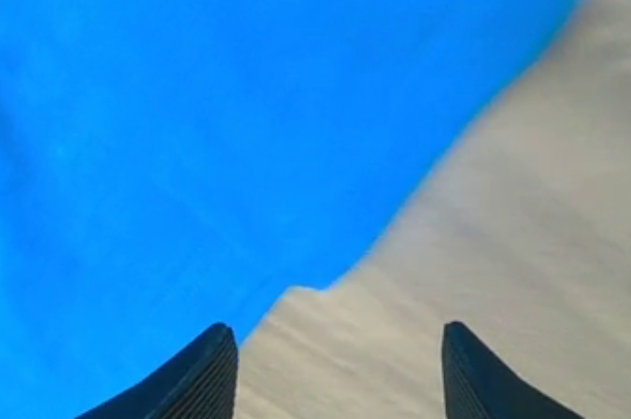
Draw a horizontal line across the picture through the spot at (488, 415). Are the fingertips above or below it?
In the picture, the fingertips are above the spot at (488, 415).
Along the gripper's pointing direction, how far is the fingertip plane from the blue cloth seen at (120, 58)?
Around 81 mm forward.
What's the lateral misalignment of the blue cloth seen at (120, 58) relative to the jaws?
I'd say 58 mm to the left.
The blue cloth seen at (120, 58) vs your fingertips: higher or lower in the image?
The blue cloth seen at (120, 58) is higher in the image.
